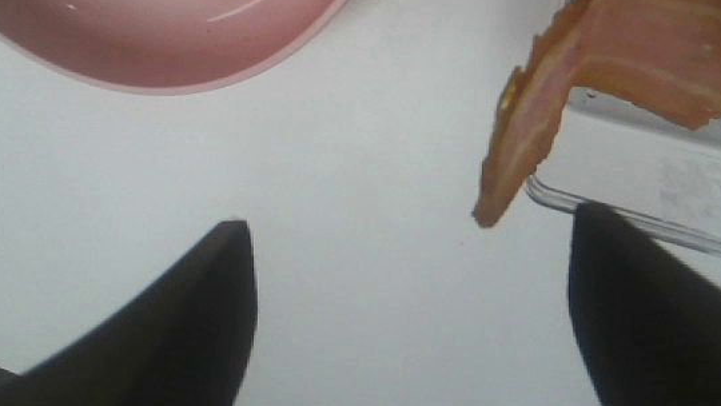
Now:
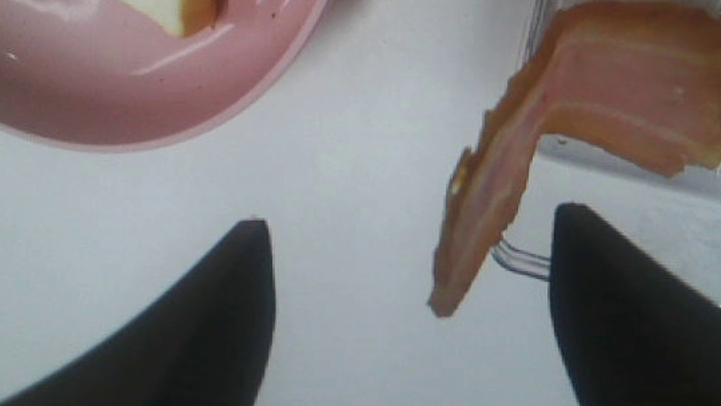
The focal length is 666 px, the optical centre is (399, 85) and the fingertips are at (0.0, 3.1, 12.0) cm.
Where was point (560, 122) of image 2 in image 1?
[591, 75]
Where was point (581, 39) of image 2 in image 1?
out of view
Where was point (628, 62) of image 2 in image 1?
[659, 17]
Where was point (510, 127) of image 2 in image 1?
[553, 58]
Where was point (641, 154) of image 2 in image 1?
[668, 107]
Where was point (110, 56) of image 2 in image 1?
[163, 4]
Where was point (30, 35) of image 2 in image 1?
out of view
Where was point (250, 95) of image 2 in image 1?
[293, 45]
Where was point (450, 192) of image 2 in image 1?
[500, 107]
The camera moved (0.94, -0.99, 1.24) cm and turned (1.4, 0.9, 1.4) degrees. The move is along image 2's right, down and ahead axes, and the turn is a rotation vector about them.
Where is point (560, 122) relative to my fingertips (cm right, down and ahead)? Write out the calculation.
Same point in image 1: (591, 75)
Lens distortion: small
With the camera's turn undone = (591, 75) rotated by (-1.4, -0.9, -1.4) degrees = (580, 87)
Parallax in y = 87 - 122 = -35 px
Pixels from centre = 87 - 85 = 2 px
Depth = (focal length * move down - pixels from centre * move ahead) / parallax = (666 * (-0.99) - 2 * 1.24) / (-35) = (-659.34 - 2.48) / (-35) = -661.82 / (-35) = 18.9 cm
Right of the camera = (x - centre x) * depth / focal length = (560 - 399) * 18.9 / 666 = 4.6 cm
Down from the camera = (y - centre y) * depth / focal length = (122 - 85) * 18.9 / 666 = 1.0 cm
From the fingertips = (right, down, depth) - fingertips = (4.6, 1.0, 18.9) - (0.0, 3.1, 12.0) = (4.6, -2.1, 6.9) cm
Between the fingers? no
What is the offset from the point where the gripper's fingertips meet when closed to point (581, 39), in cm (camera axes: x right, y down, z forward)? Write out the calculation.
Same point in image 1: out of view, so can't triangulate
Estimated depth ≈ 17.9 cm
Right of the camera = (x - centre x) * depth / focal length = (581 - 399) * 17.9 / 666 = 4.9 cm
Down from the camera = (y - centre y) * depth / focal length = (39 - 85) * 17.9 / 666 = -1.2 cm
From the fingertips = (right, down, depth) - fingertips = (4.9, -1.2, 17.9) - (0.0, 3.1, 12.0) = (4.9, -4.3, 5.9) cm
Between the fingers? no
